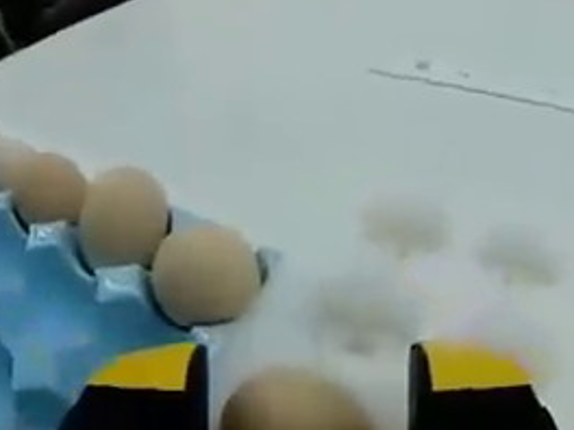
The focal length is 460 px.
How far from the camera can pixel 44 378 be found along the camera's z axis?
0.14 meters

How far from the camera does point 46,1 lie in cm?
158.7

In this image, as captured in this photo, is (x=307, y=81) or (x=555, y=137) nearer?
(x=555, y=137)

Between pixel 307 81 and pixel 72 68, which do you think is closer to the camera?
pixel 307 81

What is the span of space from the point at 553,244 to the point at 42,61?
1.763ft

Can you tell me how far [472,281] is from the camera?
0.17 m

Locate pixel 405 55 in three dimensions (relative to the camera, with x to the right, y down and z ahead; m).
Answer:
(0.114, -0.151, 0.411)

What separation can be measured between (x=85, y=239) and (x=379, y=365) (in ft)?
0.42

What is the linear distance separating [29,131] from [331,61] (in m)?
0.28

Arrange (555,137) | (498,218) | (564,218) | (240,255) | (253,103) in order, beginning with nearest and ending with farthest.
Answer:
(240,255), (498,218), (564,218), (555,137), (253,103)

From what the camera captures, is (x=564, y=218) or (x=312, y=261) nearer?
(x=312, y=261)

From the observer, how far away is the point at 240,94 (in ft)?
1.19

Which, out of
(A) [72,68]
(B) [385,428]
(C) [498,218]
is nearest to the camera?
(B) [385,428]

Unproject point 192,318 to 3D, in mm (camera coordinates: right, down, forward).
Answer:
(-34, 38, 160)

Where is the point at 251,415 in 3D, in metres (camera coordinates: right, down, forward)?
(-0.010, 0.057, 0.120)

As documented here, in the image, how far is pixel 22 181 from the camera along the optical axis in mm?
205

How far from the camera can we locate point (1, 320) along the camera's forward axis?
153 mm

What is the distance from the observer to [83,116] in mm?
352

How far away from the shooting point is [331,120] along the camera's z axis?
322 millimetres

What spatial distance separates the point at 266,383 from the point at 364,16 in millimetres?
484

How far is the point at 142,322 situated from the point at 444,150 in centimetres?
21.6

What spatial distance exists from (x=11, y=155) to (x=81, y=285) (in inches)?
4.04

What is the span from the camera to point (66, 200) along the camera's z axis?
201 millimetres
